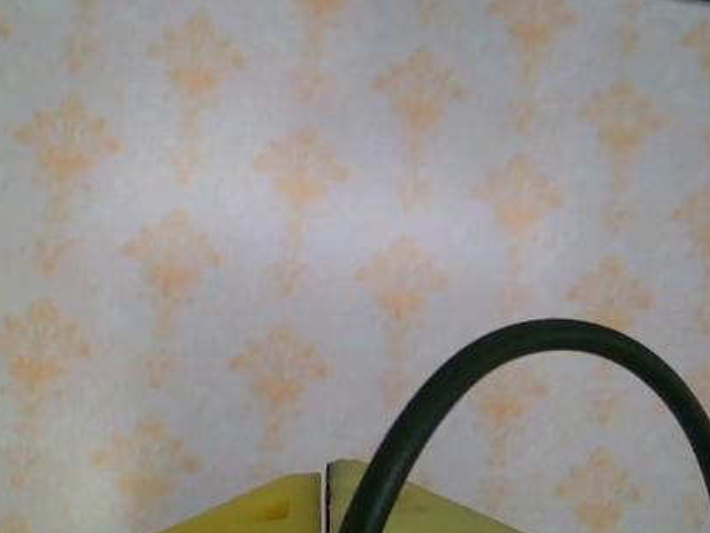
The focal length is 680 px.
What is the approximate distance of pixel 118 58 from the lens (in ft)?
1.341

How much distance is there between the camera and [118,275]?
40.2 centimetres

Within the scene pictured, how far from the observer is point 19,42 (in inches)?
15.67

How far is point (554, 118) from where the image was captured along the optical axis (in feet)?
1.506

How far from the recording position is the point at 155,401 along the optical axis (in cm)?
40.2

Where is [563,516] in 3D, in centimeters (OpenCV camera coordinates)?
(13.2, 15.9, 44.3)

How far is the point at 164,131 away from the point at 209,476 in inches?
8.27

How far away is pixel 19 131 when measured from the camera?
1.298 ft

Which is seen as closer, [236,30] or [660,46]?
[236,30]

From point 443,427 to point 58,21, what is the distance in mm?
345

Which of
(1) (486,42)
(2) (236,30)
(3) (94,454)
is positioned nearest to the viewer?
(3) (94,454)

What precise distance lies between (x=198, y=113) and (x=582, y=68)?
0.846 ft

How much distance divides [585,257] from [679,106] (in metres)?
0.128

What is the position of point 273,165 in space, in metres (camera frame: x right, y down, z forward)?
(-0.051, -0.063, 0.424)

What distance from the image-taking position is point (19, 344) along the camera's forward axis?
389 millimetres

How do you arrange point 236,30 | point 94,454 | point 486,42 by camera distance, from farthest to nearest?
point 486,42 > point 236,30 > point 94,454

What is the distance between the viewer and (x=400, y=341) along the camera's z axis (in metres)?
0.432

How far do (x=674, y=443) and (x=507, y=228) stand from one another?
0.180 meters

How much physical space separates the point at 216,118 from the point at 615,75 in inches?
10.67

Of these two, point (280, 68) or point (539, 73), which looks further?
point (539, 73)

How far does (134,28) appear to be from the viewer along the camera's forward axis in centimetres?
41.1

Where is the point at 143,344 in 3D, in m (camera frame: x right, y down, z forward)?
(-0.126, 0.046, 0.402)
